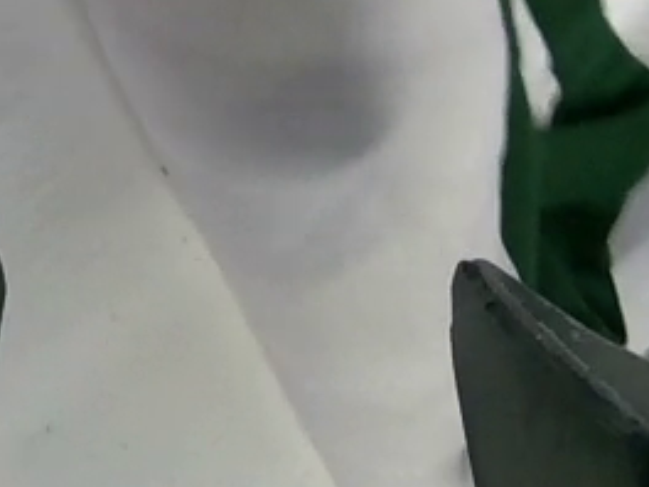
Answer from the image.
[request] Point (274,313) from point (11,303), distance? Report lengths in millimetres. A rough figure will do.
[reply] approx. 57 millimeters
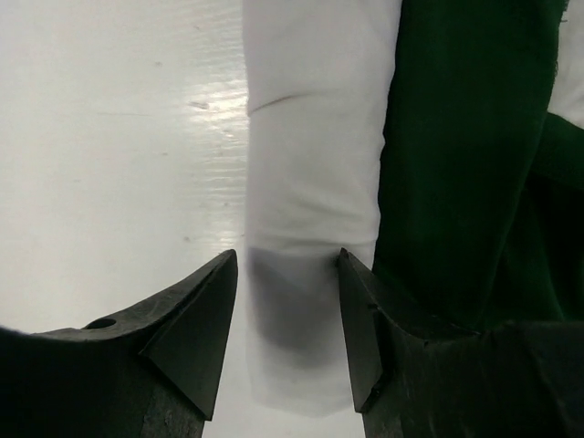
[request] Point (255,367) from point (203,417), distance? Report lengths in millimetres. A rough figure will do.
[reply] approx. 100 millimeters
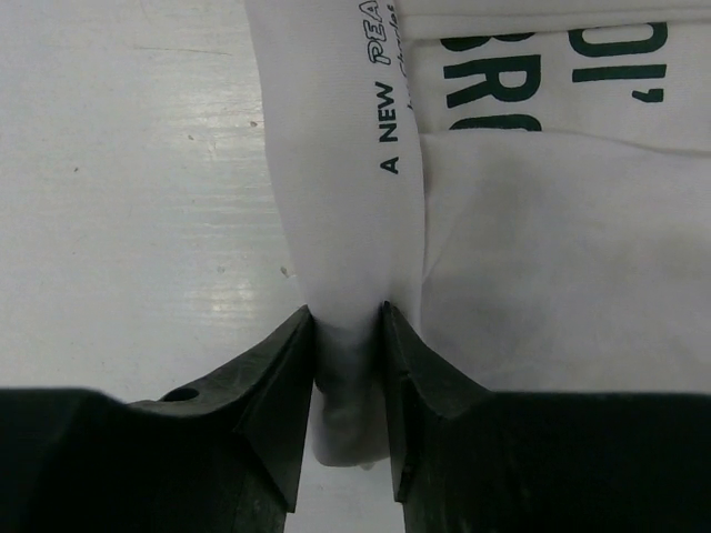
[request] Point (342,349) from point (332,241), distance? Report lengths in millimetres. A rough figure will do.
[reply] approx. 33 millimeters
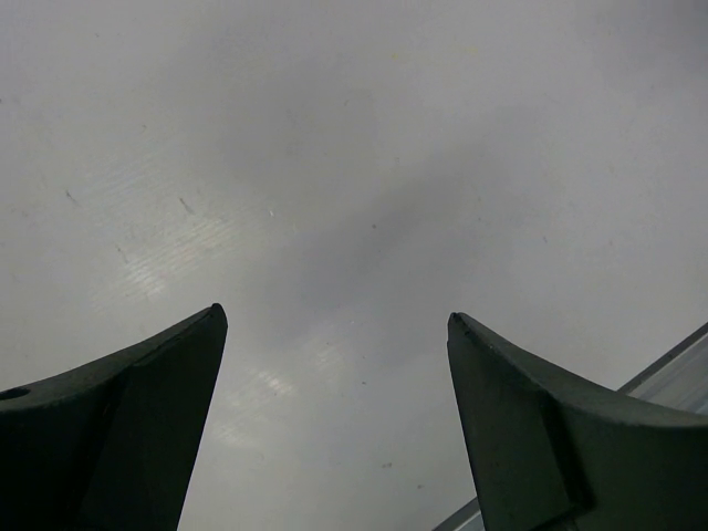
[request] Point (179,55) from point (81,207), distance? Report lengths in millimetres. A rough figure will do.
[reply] approx. 147 millimeters
